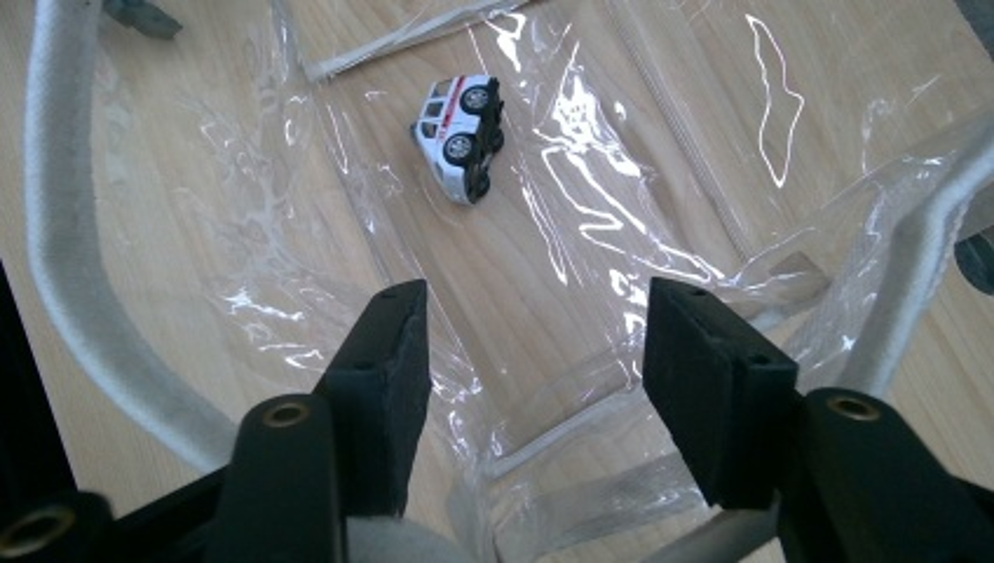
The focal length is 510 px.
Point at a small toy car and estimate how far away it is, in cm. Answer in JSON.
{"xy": [458, 134], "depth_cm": 24.7}
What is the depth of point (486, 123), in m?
0.257
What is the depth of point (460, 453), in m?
0.260
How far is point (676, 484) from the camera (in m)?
0.264
